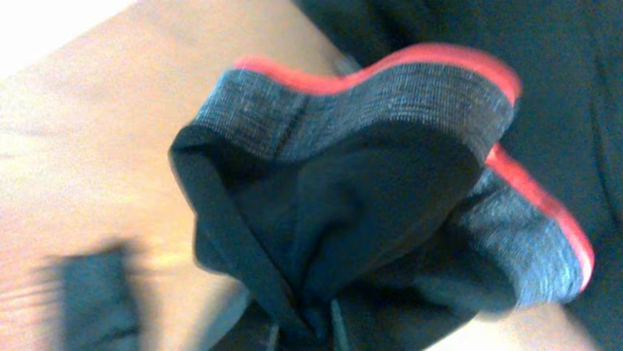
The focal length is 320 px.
Tell me the sideways distance I'd have to cover to line up with the black garment near (x=557, y=38). (Unit: mm)
Right 204 mm

In the wrist-mounted camera's frame, is an up or a down shift needed to point at the black garment near (x=557, y=38)?
Up

What is the remaining forward travel for the fingers to reach the black garment near (x=557, y=38)? (Unit: mm)
About 211 mm

